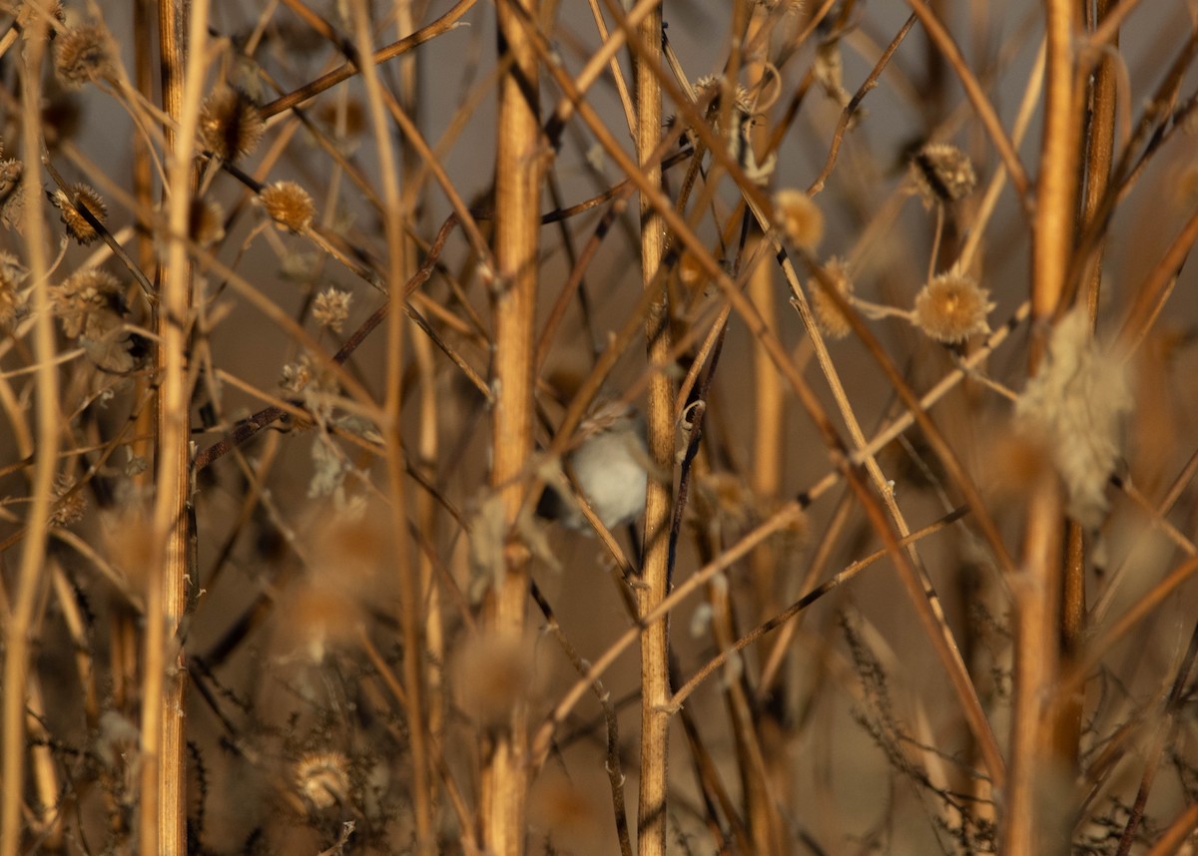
Quick check: width of the dried flower head near (x=1079, y=412)?
Answer:
~2.9 centimeters.
Length of the dried flower head near (x=1079, y=412) (longest side)?
Answer:
~5.5 centimeters.
Tell me how long the spiky seed pod near (x=827, y=301) is, end to end.
Answer:
~2.7 centimeters.
